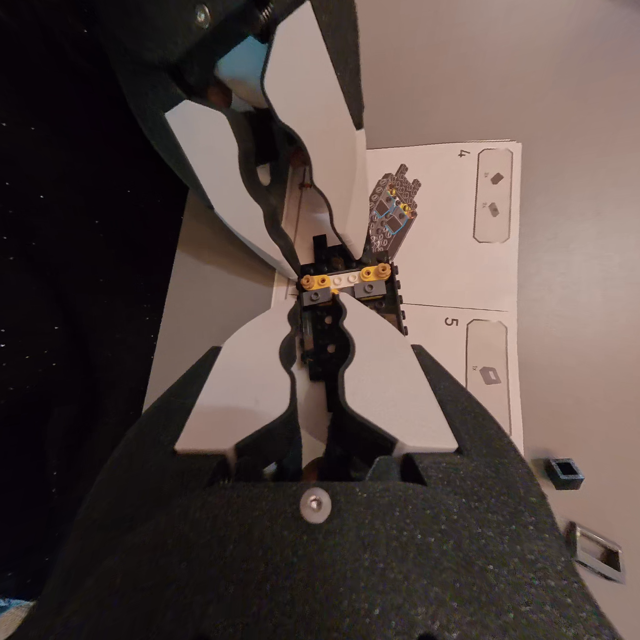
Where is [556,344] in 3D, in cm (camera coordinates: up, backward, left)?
(-1.2, -12.6, -11.1)

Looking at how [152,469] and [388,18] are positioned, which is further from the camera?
[388,18]

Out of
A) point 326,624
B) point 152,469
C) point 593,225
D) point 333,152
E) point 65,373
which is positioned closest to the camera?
point 326,624

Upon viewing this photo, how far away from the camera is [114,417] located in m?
0.171

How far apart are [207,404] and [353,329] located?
2.20 inches

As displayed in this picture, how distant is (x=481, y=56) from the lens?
15.9 centimetres

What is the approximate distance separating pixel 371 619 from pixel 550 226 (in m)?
0.171

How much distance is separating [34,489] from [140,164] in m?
0.215

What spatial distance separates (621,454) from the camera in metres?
0.114

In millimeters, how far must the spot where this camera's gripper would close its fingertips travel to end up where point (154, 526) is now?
111

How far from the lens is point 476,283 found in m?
0.139

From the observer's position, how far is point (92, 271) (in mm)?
166

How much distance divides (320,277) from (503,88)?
0.494ft

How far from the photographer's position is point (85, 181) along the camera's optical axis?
0.164 meters

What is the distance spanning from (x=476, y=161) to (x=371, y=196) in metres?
0.059

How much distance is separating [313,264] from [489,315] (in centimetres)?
9.5

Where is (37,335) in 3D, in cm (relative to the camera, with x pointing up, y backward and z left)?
(-0.8, -14.3, 15.1)

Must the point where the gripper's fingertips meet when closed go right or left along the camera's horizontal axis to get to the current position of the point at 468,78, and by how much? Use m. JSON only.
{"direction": "right", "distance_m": 0.089}

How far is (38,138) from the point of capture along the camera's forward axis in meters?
0.147

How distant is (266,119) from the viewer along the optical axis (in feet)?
0.486

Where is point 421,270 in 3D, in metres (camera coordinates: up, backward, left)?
(0.027, -0.146, -0.055)

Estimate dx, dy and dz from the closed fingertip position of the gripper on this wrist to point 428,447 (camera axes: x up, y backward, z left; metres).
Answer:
(-0.040, 0.080, -0.027)

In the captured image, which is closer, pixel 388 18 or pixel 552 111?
pixel 552 111

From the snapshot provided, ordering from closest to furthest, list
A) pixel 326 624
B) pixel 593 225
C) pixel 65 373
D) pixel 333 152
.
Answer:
pixel 326 624, pixel 333 152, pixel 593 225, pixel 65 373

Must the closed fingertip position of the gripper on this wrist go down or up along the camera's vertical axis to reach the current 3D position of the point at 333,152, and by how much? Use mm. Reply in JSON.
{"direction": "up", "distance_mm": 60}

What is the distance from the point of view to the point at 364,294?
0.468ft

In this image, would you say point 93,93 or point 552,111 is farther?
point 93,93
